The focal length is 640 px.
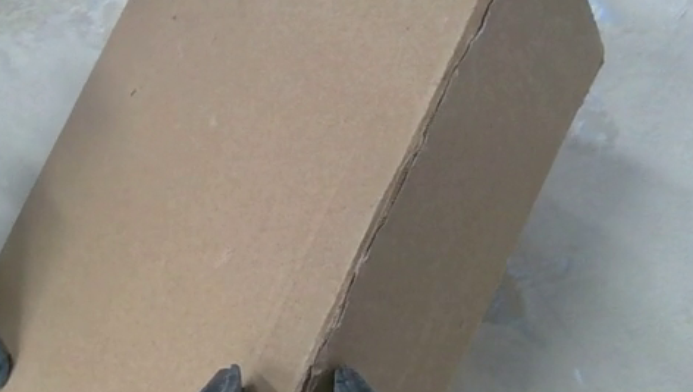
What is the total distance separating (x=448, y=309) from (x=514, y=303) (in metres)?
0.102

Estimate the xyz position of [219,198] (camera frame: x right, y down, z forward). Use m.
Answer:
(-0.038, 0.001, 0.186)

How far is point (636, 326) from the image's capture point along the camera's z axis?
25.9 centimetres

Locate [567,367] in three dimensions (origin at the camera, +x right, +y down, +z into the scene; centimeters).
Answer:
(8.9, 6.9, 25.9)

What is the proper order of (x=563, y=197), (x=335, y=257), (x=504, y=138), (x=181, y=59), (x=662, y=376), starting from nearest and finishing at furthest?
(x=335, y=257) → (x=504, y=138) → (x=181, y=59) → (x=662, y=376) → (x=563, y=197)

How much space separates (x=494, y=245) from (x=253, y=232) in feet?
0.226

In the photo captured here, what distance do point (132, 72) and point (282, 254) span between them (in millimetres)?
122

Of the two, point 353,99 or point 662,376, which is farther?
point 662,376

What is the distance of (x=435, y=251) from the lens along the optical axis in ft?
0.547

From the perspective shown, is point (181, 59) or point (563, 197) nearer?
point (181, 59)

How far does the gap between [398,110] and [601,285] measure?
150 millimetres

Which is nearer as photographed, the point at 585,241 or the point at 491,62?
the point at 491,62

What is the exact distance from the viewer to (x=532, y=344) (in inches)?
10.37

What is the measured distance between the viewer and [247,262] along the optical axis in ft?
0.551

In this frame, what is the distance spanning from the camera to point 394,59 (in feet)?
0.550

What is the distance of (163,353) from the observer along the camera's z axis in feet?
0.569

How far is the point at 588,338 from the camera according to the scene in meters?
0.260

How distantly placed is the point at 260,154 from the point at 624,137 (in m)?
0.171

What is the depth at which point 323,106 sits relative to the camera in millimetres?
175

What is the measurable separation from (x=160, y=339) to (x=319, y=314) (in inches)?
2.25

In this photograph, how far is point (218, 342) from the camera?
16.2 centimetres

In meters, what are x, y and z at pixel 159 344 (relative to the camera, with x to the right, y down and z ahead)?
(-0.054, 0.042, 0.176)

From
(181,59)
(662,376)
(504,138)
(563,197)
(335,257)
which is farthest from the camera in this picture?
(563,197)
